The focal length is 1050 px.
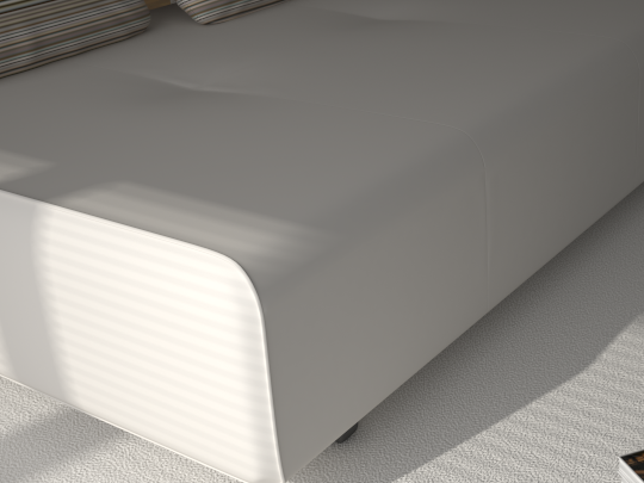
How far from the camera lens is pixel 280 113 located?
2.25m

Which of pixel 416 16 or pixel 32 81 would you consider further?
pixel 416 16

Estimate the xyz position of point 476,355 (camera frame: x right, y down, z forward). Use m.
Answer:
(0.34, 0.25, 2.28)

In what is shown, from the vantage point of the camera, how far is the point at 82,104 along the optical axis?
2.43 metres

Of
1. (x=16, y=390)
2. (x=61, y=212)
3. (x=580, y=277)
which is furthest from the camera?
(x=580, y=277)

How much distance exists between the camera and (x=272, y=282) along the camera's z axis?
5.38ft

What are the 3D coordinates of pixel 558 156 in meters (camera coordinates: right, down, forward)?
(0.53, -0.19, 2.34)

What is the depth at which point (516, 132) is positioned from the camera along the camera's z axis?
218cm

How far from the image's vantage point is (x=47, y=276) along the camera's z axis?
1.91 metres

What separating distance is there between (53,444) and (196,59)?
108 centimetres

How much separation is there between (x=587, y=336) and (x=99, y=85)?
1292 mm

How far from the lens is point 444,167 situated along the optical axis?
1.99 meters

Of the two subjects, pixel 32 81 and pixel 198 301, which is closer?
pixel 198 301

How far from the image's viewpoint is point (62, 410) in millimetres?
2235

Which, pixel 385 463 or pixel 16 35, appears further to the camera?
pixel 16 35

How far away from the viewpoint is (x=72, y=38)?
9.14 ft

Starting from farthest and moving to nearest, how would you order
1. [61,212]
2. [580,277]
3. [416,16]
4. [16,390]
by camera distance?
[416,16]
[580,277]
[16,390]
[61,212]

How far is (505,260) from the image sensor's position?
2.23 meters

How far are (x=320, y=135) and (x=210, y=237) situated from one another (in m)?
0.49

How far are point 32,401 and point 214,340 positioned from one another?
2.51 feet

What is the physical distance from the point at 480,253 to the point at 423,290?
0.21 m

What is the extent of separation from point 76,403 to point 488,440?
0.78m

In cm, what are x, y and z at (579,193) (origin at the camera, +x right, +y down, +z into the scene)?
(61, -11, 246)
